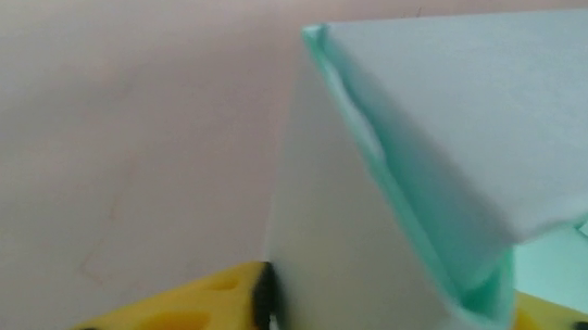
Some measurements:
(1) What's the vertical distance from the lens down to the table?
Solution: 179 mm
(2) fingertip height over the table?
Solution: 83 mm
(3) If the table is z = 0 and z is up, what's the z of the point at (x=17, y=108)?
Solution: 0 mm
